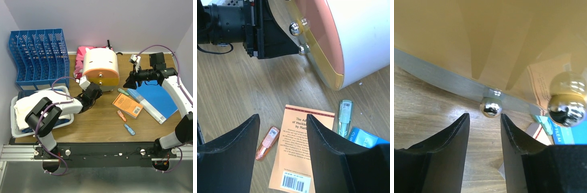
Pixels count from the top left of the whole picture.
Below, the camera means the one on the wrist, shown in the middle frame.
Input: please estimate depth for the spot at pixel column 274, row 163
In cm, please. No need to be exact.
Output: 35 cm.
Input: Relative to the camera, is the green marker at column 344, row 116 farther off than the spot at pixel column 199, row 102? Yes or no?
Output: No.
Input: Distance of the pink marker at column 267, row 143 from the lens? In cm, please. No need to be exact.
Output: 35 cm.
